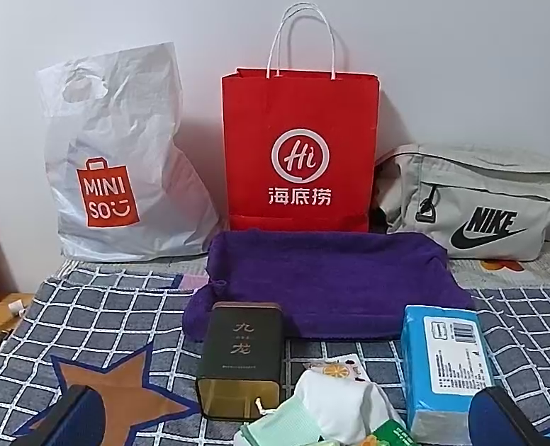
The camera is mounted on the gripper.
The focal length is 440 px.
**Depth to the blue tissue pack at (446, 360), please. No need to be exact. Reply in plain English.**
From where the picture was taken, the blue tissue pack at (446, 360) is about 397 millimetres away.

**How far is the spot at pixel (243, 333) from where the picture was taken? No need to be exact. Reply in plain English.**
From the lens, the spot at pixel (243, 333) is about 431 millimetres away.

**Which is the far one, the grey waist bag at (475, 200) or the white sock at (339, 402)? Reply in plain English.**
Between the grey waist bag at (475, 200) and the white sock at (339, 402), the greater distance from the camera belongs to the grey waist bag.

**What's the as-the-crow-flies distance from the spot at pixel (107, 200) to the grey waist bag at (475, 200)? No need to be exact. Reply in plain English.**
Taking depth into account, the spot at pixel (107, 200) and the grey waist bag at (475, 200) are 561 millimetres apart.

**Which has the lower depth value, the purple towel at (326, 279) or the dark tin at (242, 357)? Reply in plain English.**
Of the purple towel at (326, 279) and the dark tin at (242, 357), the lower depth value goes to the dark tin.

**camera to the white plastic bag at (114, 169) distance pls
No need to be exact. Reply in plain English.**
From the look of it, the white plastic bag at (114, 169) is 558 millimetres from the camera.

